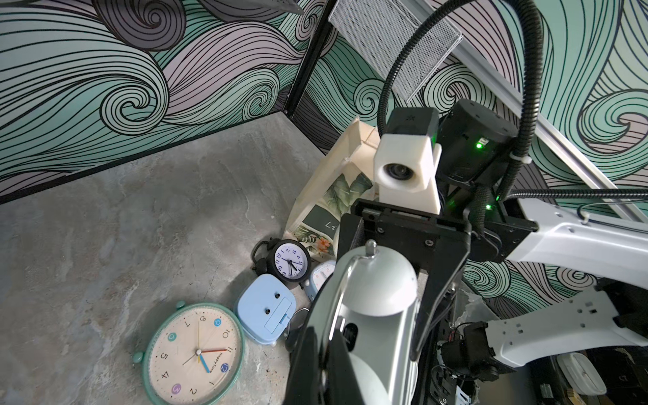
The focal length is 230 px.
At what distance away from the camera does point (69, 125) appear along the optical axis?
1.138 feet

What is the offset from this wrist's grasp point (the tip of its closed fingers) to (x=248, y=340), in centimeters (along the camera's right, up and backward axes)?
(-11.8, -15.7, -28.2)

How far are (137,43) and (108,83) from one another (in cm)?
7.3

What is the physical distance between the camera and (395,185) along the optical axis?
166mm

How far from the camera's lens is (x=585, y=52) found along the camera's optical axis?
448 millimetres

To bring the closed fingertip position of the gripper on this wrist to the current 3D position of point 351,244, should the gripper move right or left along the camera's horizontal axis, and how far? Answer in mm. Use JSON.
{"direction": "right", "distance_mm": 27}

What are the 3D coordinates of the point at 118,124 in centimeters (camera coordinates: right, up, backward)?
(-35.8, 13.7, -40.3)

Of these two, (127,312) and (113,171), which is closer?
(127,312)

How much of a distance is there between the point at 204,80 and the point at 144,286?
1.271 feet

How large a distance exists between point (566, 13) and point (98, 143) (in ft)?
2.949

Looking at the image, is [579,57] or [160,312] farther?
[579,57]

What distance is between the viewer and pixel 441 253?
0.172m

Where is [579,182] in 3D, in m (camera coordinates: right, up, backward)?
(0.621, 0.054, -0.540)

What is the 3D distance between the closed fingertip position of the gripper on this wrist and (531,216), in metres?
0.290

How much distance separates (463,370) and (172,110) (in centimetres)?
79.9

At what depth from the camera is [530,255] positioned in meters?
0.258

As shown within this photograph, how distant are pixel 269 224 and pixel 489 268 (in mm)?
699

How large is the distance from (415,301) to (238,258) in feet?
1.262

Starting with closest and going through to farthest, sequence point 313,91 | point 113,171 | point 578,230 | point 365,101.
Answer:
point 578,230 → point 113,171 → point 365,101 → point 313,91

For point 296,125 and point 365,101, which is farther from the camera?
point 296,125

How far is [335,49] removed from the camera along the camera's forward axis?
0.659 m

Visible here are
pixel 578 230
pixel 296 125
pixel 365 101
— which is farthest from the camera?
pixel 296 125

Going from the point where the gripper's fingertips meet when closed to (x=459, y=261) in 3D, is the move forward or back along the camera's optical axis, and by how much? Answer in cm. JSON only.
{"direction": "forward", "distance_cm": 7.0}

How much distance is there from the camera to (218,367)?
1.043 feet

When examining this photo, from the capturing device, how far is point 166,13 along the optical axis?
34.8cm

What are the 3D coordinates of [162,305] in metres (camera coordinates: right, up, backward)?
(-0.241, -0.142, -0.346)

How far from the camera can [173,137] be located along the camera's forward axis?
51.1 cm
